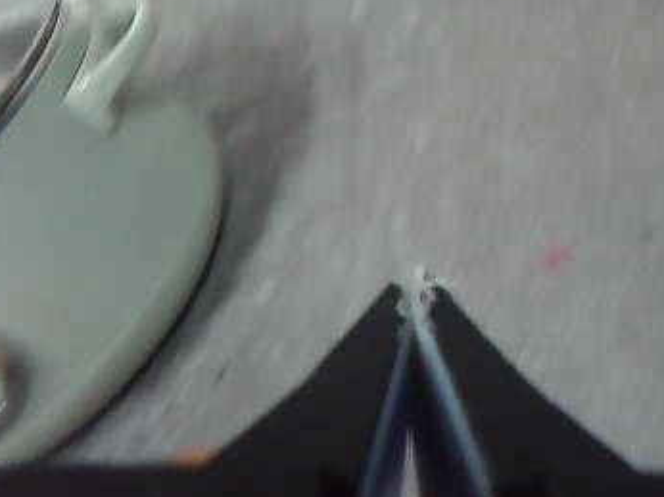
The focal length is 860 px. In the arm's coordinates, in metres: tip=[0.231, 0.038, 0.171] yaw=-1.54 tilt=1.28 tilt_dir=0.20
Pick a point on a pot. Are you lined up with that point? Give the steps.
Pot: pixel (4, 254)
Where the gripper would land, going straight down: below the picture
Offset right in the picture ≈ -0.218 m
Offset up in the picture ≈ 0.146 m
Picture right, in the arm's axes = (cos(yaw), sin(yaw)) = (cos(-1.54), sin(-1.54)) = (0.031, -1.000)
Picture up, in the arm's axes = (-sin(yaw), cos(yaw)) = (1.000, 0.031)
Move = offset right × picture right + offset up × picture up = -0.218 × (0.031, -1.000) + 0.146 × (1.000, 0.031) = (0.139, 0.223) m
Goal = tip + move = (0.231, 0.038) + (0.139, 0.223) = (0.370, 0.261) m
Length of the move = √(0.139² + 0.223²) = 0.263 m
Lined up (within 0.02 m)? 0.263 ≥ 0.02, so no
